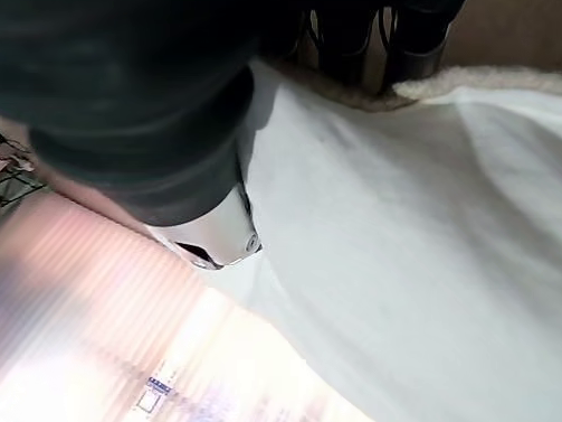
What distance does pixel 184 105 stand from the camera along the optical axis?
0.083 metres

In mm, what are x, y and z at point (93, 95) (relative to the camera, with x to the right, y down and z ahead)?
(-38, -23, 72)

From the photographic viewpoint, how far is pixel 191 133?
0.090 metres

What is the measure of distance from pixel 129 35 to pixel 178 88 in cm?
1.4

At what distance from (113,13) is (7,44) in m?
0.020

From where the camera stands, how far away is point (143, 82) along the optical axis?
0.237ft

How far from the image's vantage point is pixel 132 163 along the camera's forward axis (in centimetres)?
9.0

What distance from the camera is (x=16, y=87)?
0.073 metres

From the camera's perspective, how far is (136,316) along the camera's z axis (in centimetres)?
173.9

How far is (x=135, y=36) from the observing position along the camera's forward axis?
0.067 metres

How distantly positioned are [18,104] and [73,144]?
1.4 cm

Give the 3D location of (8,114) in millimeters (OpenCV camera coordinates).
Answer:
(-60, -21, 79)

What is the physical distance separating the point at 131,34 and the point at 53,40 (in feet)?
0.043

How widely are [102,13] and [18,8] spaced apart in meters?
0.013

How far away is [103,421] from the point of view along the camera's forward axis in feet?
4.940

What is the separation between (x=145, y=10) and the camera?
2.60 inches

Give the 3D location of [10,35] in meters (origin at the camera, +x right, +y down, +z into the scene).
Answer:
(-0.047, -0.030, 0.063)
